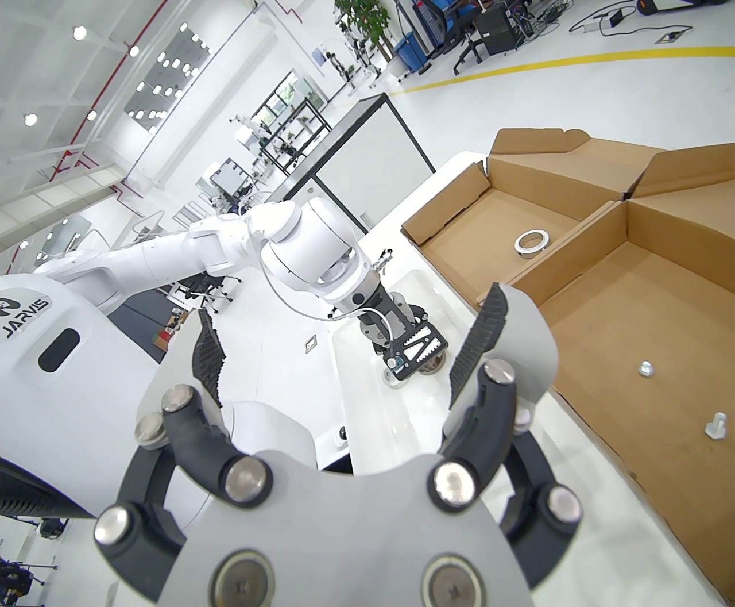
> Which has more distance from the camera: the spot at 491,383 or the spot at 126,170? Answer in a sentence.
That's the spot at 126,170.
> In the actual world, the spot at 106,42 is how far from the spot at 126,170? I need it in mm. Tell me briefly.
Around 2224mm.
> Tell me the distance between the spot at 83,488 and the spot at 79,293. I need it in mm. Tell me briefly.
roughly 278mm
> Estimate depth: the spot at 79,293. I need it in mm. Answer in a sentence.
I'd say 419mm.
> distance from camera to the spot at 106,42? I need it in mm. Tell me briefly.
3573mm from the camera.
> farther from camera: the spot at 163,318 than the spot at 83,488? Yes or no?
yes
